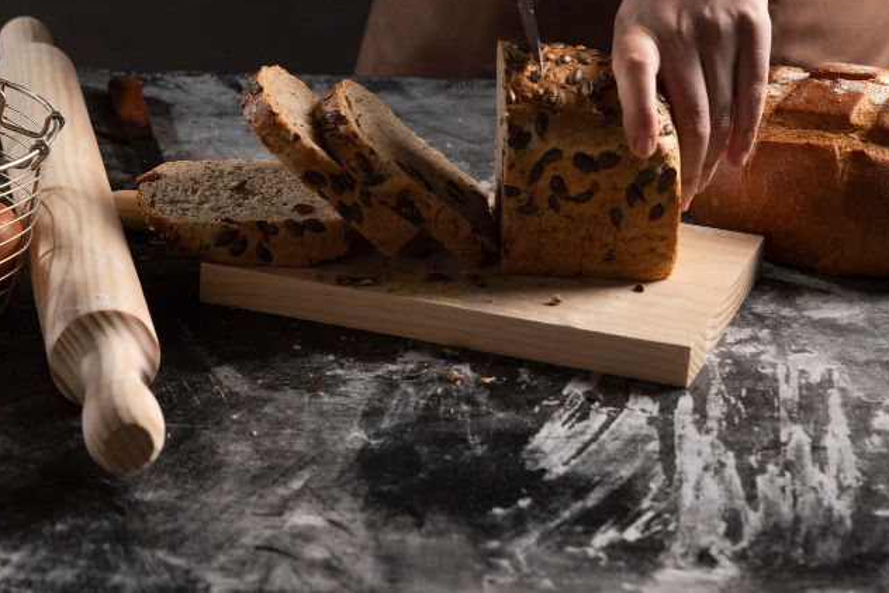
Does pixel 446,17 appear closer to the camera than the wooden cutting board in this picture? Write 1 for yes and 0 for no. 0
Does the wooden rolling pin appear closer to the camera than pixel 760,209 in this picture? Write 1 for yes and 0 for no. 1
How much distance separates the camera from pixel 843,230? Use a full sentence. The distance from the camera to pixel 843,230 comes out to 111.9 centimetres.
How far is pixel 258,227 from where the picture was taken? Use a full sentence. The estimated depth of pixel 258,227 from the camera is 107.1 centimetres.
